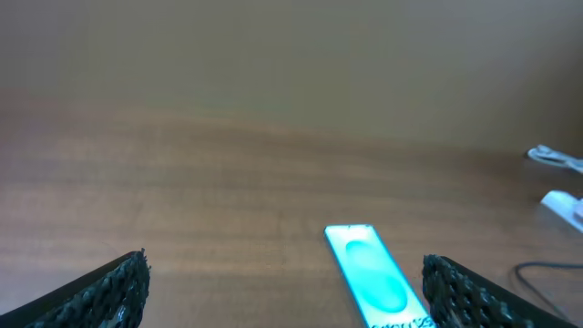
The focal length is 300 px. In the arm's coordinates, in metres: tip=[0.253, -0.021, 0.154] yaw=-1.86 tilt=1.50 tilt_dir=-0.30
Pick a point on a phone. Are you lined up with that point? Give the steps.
Phone: pixel (392, 308)
Going straight down, the gripper lands: below the picture
Gap right in the picture ≈ 0.130 m
Gap up in the picture ≈ 0.110 m
Picture right, in the arm's axes = (cos(yaw), sin(yaw)) = (cos(-1.86), sin(-1.86)) = (-0.285, -0.958)
Picture up, in the arm's axes = (-sin(yaw), cos(yaw)) = (0.958, -0.285)
Move = gap right × picture right + gap up × picture up = 0.130 × (-0.285, -0.958) + 0.110 × (0.958, -0.285) = (0.068, -0.156) m
New position = tip + move = (0.253, -0.021) + (0.068, -0.156) = (0.321, -0.177) m
Distance to move = √(0.068² + (-0.156)²) = 0.170 m
Lined up (within 0.02 m)? 0.170 ≥ 0.02, so no
